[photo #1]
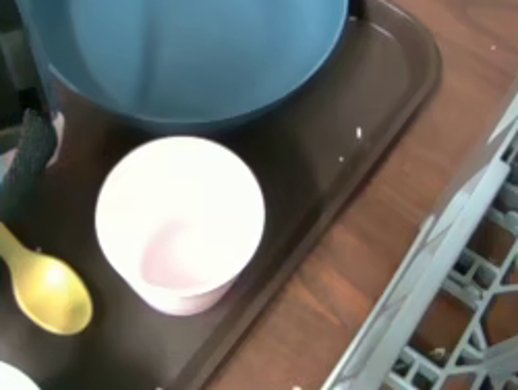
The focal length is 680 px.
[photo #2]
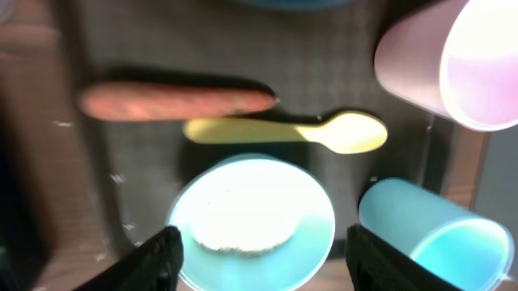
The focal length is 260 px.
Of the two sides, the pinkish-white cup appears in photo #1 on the left.
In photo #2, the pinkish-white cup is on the right.
